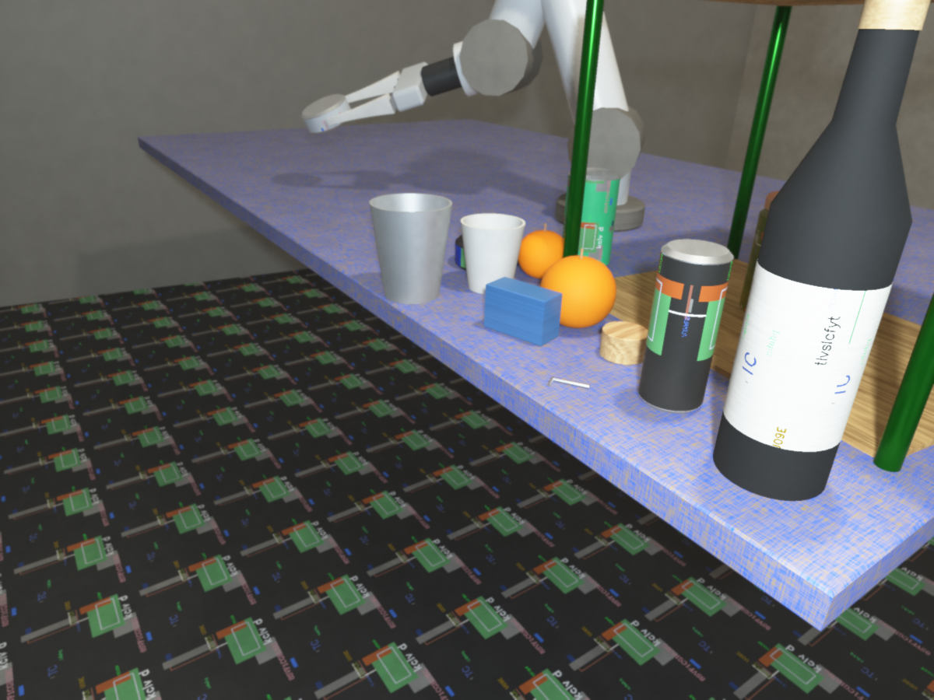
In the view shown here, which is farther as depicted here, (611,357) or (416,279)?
(416,279)

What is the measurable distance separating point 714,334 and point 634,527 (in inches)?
48.40

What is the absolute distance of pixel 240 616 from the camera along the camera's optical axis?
1352mm

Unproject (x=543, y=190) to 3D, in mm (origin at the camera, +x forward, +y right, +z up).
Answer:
(1296, 152, 315)

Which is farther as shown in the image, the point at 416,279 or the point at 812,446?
the point at 416,279

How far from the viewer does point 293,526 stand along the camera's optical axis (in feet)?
5.255

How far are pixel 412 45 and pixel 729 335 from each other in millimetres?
2889

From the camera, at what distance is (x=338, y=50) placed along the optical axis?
2.979m

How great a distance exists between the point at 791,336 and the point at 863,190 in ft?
0.294

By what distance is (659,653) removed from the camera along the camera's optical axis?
129.7 cm

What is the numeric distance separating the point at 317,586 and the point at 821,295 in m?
1.301

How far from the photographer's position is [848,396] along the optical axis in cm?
40.9

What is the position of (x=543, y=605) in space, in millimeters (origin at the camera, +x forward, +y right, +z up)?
(1400, 164, -547)

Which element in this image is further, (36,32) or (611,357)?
(36,32)

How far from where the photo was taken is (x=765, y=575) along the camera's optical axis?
39.9 cm

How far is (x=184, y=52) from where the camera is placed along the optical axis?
106.77 inches

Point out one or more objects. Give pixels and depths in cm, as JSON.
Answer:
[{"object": "can", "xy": [324, 112], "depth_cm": 111.7}, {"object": "bottle", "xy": [823, 275], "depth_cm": 37.4}]

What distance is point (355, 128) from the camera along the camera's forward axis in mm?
2043
